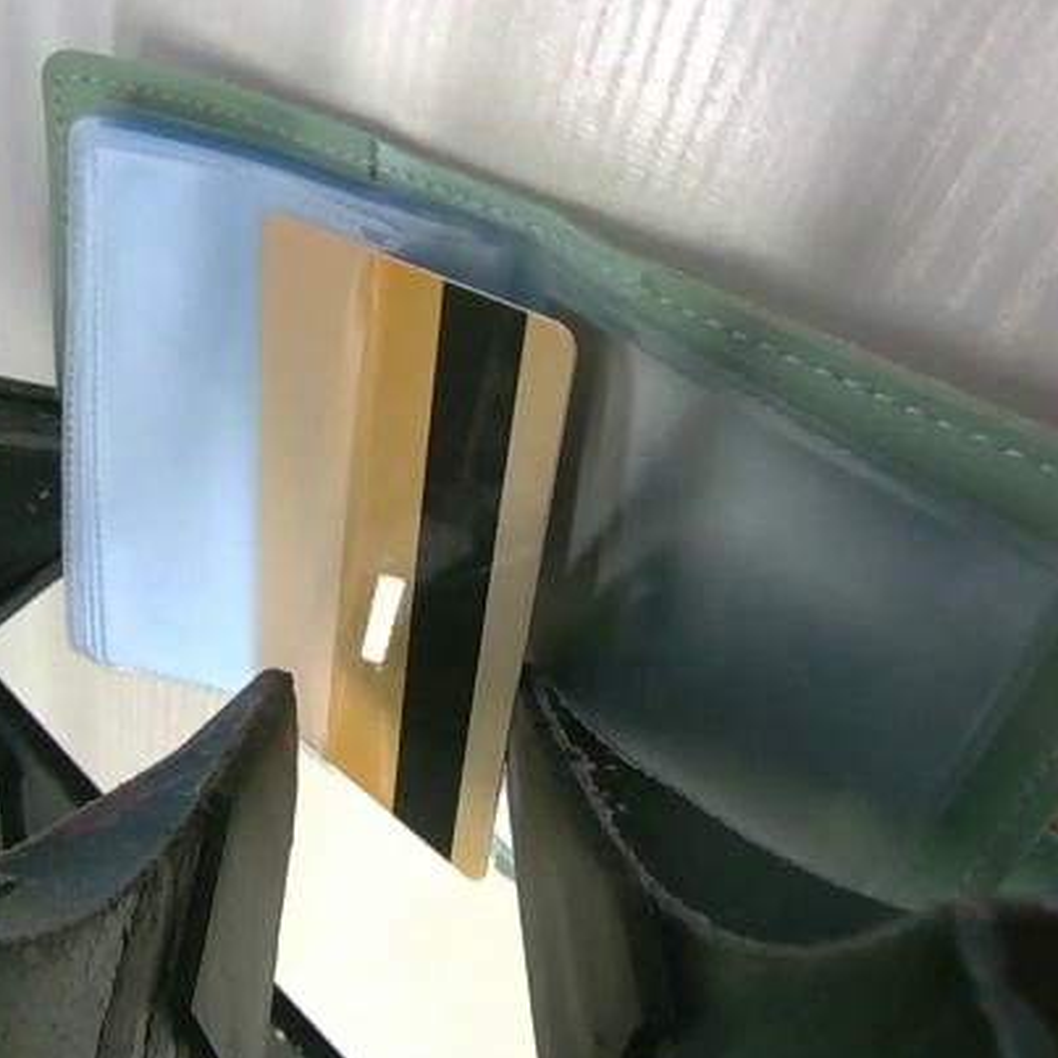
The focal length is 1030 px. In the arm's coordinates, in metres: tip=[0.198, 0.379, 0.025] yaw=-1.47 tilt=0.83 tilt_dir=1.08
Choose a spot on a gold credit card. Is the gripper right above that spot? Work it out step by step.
Gold credit card: pixel (405, 594)
Spot straight below the gripper: (404, 689)
Gap right in the image ≈ 0.001 m
Gap up in the image ≈ 0.016 m
Image right, in the arm's axes = (cos(yaw), sin(yaw)) = (cos(-1.47), sin(-1.47)) = (0.101, -0.995)
Image up, in the arm's axes = (-sin(yaw), cos(yaw)) = (0.995, 0.101)
Move = gap right · image right + gap up · image up = 0.001 · (0.101, -0.995) + 0.016 · (0.995, 0.101) = (0.016, 0.001) m
Target = tip + move = (0.198, 0.379) + (0.016, 0.001) = (0.214, 0.380) m
Length of the move = √(0.016² + 0.001²) = 0.016 m
Lined up (within 0.02 m)? 0.016 < 0.02, so yes
